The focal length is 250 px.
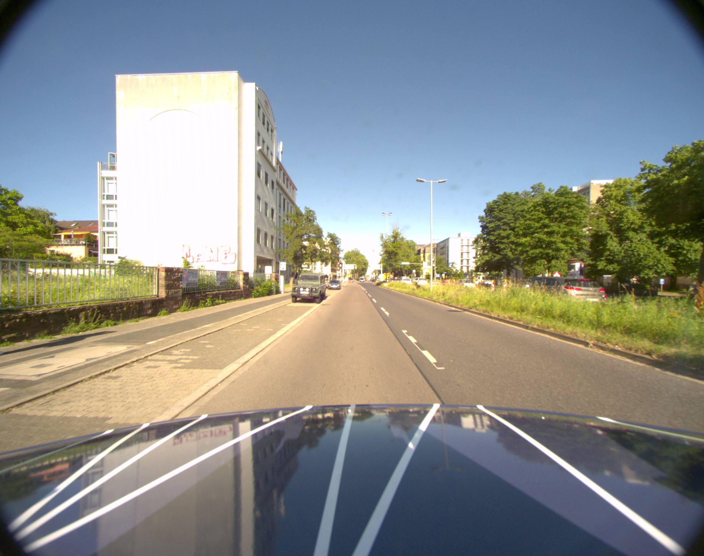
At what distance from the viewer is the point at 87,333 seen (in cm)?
663

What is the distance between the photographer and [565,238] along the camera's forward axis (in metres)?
28.4

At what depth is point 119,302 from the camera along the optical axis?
316 inches

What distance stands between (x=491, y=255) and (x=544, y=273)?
9127 mm

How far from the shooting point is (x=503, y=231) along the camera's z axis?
40.5m

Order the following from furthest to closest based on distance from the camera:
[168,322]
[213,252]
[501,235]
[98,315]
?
[501,235], [213,252], [168,322], [98,315]

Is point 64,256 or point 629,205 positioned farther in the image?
point 629,205

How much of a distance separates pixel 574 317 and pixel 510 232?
130 ft

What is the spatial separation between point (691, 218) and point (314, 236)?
109ft

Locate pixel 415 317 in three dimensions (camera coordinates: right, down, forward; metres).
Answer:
(2.57, 1.52, 10.17)

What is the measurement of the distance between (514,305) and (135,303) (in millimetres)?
13359

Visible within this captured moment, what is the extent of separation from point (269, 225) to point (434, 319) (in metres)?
26.2

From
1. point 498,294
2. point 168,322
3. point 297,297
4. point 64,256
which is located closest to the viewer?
point 168,322

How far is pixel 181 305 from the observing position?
10.4 meters

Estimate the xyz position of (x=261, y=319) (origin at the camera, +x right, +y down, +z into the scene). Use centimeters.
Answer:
(-370, 158, 1000)

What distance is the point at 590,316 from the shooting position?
670 cm

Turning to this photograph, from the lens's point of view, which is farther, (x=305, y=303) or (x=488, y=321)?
(x=305, y=303)

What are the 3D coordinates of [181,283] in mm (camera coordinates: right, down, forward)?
(-7309, 110, 10476)

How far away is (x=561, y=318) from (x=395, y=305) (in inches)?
352

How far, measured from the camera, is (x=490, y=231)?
43082 millimetres

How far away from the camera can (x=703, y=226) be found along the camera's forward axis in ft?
56.8

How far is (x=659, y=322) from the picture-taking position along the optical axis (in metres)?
4.58

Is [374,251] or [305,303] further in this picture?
[374,251]
